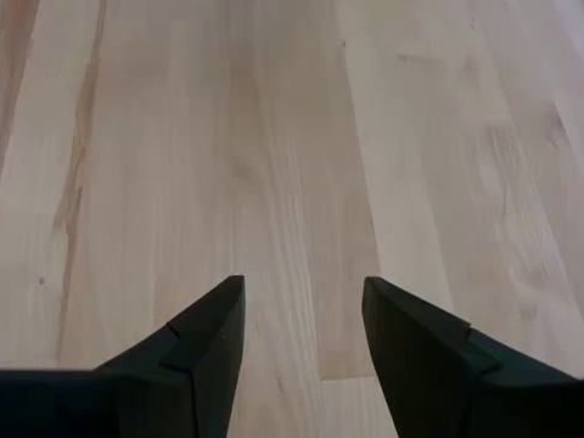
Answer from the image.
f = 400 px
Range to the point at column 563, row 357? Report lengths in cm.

26 centimetres

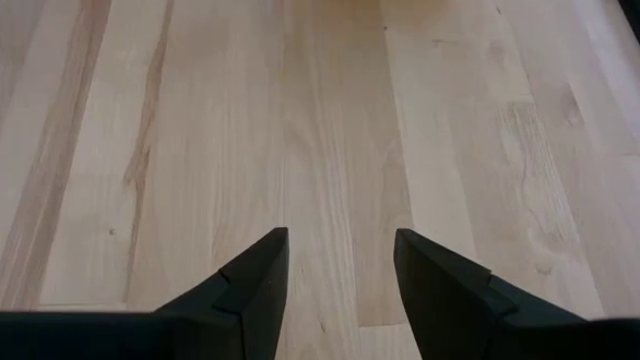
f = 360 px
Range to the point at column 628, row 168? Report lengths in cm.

32 centimetres

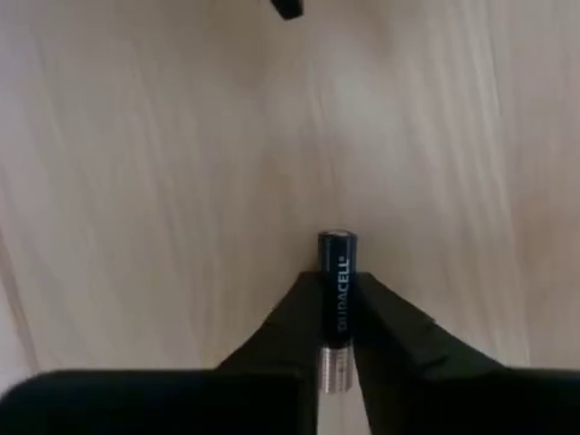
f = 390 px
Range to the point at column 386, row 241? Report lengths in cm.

9 centimetres

